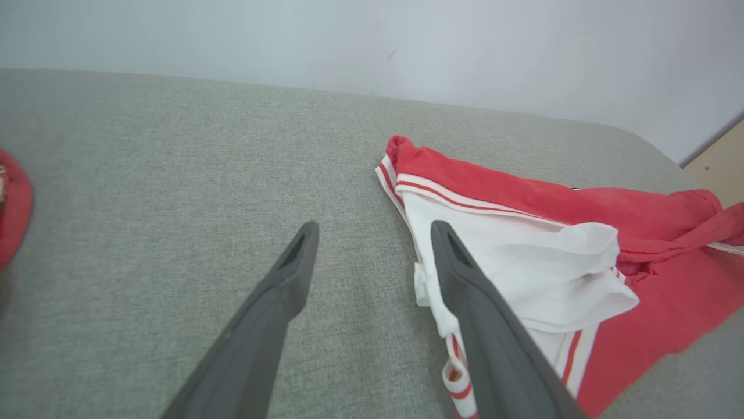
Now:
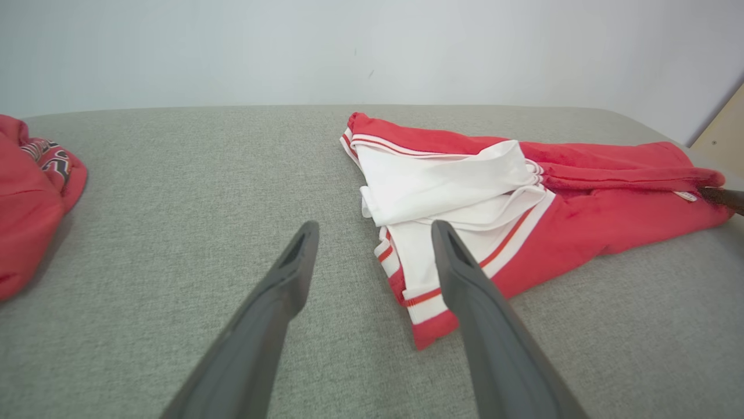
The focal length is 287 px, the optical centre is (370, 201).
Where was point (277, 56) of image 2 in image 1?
[286, 19]
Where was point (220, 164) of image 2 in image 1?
[222, 195]
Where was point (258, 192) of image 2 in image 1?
[277, 250]
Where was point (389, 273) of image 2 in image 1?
[465, 417]
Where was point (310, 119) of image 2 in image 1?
[331, 122]
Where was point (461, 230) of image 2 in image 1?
[539, 338]
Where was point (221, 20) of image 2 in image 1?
out of view
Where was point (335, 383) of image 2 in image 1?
out of view
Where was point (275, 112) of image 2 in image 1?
[286, 105]
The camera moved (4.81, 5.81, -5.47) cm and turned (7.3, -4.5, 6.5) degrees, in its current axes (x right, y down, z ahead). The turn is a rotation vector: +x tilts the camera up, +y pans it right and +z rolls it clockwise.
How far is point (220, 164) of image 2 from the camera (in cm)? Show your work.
Match in image 1: (222, 195)
Lens distortion: small
Corrected for the turn = (222, 195) rotated by (-7.3, 4.5, -6.5) degrees = (251, 246)
Shift in y = 246 - 164 = 82 px
Pixels from centre = 246 - 201 = 45 px
Depth = (focal length × move down - pixels from centre × move ahead) / shift = (287 × 5.81 - 45 × (-5.47)) / 82 = (1667.47 - (-246.15)) / 82 = 1913.62 / 82 = 23.3 cm
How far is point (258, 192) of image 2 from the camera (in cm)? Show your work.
Match in image 1: (277, 250)
Lens distortion: small
Corrected for the turn = (277, 250) rotated by (-7.3, 4.5, -6.5) degrees = (307, 296)
Shift in y = 296 - 192 = 104 px
Pixels from centre = 296 - 201 = 95 px
Depth = (focal length × move down - pixels from centre × move ahead) / shift = (287 × 5.81 - 95 × (-5.47)) / 104 = (1667.47 - (-519.65)) / 104 = 2187.12 / 104 = 21.0 cm
